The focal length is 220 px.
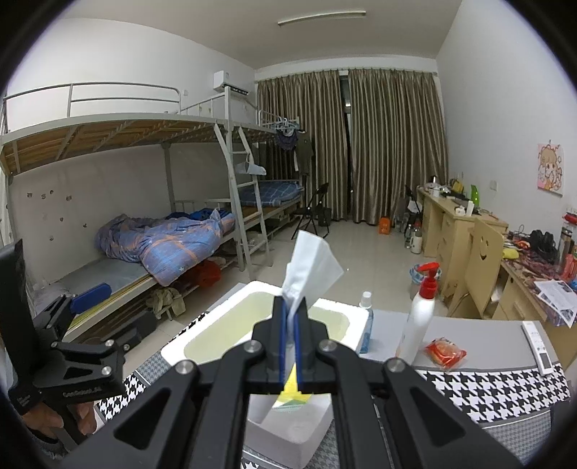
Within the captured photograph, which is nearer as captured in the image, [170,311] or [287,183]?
[170,311]

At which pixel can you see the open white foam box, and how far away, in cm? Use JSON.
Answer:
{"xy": [173, 351], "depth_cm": 18.8}

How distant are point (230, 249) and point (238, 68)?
10.691 ft

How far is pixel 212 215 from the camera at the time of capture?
5.427ft

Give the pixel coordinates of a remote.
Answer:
(538, 348)

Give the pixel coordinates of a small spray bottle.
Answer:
(368, 332)

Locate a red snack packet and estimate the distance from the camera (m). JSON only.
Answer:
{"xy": [445, 351], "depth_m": 0.297}

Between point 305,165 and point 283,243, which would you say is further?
point 305,165

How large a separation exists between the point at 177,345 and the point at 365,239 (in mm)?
2982

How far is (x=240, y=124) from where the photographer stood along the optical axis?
6.258 feet

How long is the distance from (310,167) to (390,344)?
11.822 feet

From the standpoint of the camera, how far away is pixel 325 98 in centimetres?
311.1

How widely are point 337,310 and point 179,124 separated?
1834 mm

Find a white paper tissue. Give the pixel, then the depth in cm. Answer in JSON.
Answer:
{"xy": [311, 267], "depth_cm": 11.9}

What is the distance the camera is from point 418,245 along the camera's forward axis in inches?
94.09

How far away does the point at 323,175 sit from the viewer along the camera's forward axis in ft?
11.896

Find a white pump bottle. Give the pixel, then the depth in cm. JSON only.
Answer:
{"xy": [418, 320], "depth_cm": 26.9}

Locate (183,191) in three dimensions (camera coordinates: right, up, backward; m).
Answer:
(-1.321, 0.690, -2.508)

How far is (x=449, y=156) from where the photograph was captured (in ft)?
8.452

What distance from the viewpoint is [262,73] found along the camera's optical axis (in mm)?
3315

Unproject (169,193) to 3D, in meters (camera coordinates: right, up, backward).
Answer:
(-1.408, 0.614, -2.299)

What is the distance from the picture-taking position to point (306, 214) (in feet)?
10.589

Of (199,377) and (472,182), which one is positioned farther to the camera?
(472,182)
